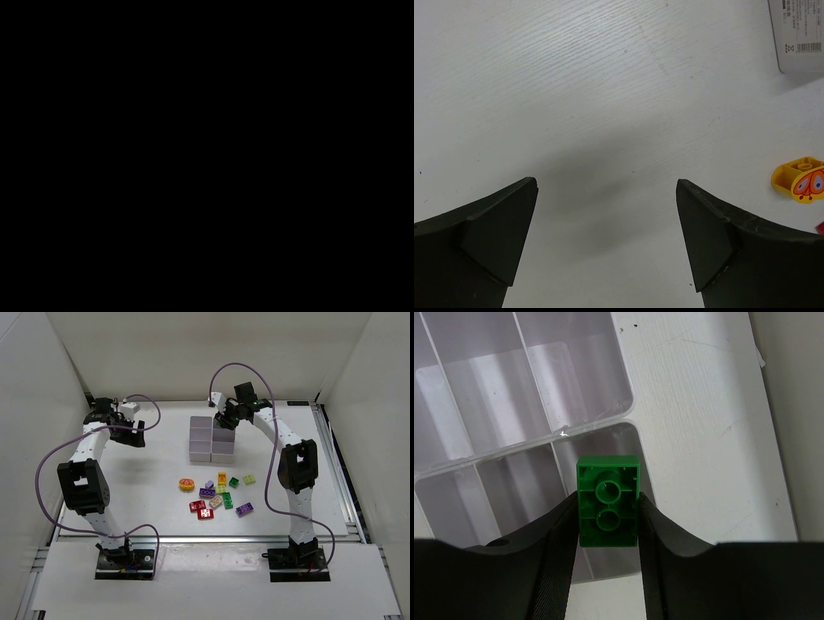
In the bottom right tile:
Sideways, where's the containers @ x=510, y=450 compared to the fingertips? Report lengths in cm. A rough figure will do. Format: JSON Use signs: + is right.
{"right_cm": -6}

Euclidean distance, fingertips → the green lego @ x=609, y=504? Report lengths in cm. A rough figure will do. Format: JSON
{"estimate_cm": 2}

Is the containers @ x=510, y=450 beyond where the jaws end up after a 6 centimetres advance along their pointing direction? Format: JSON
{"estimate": false}

